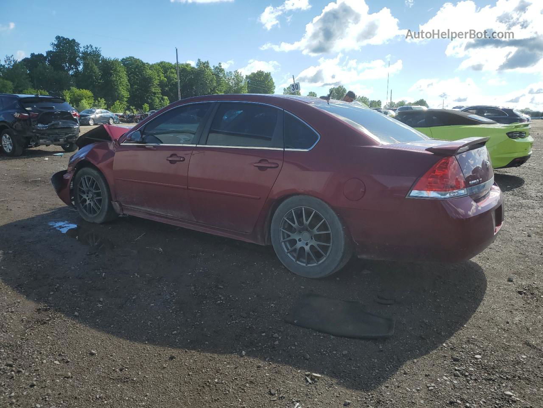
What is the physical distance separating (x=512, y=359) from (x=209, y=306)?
2.07m

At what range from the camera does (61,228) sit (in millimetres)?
5090

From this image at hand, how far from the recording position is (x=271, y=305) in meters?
3.16

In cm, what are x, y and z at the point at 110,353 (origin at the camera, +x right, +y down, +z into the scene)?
(-102, 94, 255)

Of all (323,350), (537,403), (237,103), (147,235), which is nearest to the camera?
(537,403)

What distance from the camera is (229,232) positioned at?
400cm

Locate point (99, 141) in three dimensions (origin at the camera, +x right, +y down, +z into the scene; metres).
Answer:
(-2.25, -0.81, 5.31)

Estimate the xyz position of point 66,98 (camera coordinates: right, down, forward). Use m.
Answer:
(-34.04, -17.50, 67.38)

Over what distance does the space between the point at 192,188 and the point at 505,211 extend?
4719 millimetres

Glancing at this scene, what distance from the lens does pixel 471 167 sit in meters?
3.22

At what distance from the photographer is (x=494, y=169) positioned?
8.94 metres

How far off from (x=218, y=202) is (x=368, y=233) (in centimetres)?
151

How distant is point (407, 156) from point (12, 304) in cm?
324

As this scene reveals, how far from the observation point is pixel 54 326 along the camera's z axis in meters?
2.84

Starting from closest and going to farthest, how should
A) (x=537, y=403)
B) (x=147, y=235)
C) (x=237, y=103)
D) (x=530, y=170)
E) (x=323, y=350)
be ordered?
(x=537, y=403)
(x=323, y=350)
(x=237, y=103)
(x=147, y=235)
(x=530, y=170)

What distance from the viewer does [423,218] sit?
2988mm

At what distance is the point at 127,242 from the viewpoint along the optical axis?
15.0 feet

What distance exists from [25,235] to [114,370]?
3.14 m

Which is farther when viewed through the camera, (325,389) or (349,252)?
(349,252)

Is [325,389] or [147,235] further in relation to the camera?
[147,235]

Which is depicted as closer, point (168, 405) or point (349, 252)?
point (168, 405)

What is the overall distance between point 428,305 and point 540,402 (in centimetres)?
108

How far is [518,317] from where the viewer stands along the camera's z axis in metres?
2.97
